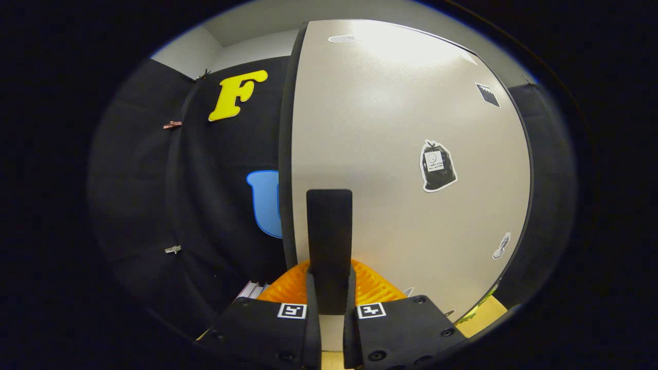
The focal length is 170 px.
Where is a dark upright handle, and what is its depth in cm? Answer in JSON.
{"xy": [329, 231], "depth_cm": 11.0}
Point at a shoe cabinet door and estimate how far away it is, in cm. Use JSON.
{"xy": [286, 154], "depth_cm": 14.4}
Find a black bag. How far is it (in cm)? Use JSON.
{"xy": [438, 166], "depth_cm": 13.8}
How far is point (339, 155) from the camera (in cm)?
14.2
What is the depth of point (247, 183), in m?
0.593
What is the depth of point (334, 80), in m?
0.134
